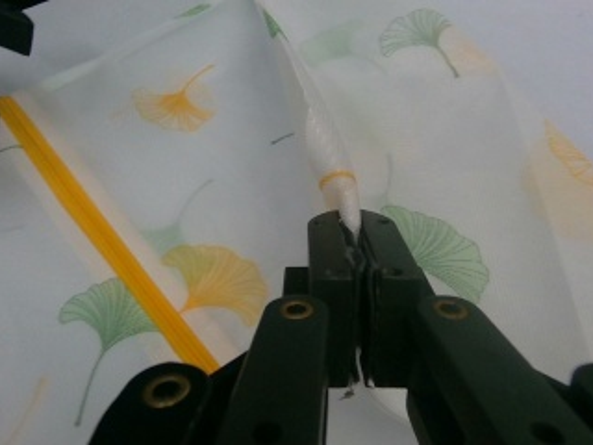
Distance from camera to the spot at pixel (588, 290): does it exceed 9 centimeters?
Yes.
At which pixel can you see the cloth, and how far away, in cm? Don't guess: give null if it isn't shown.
(330, 158), 14.8 centimeters
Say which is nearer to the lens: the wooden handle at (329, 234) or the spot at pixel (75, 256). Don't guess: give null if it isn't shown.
null
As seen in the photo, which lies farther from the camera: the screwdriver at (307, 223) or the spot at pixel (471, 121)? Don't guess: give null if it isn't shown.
null
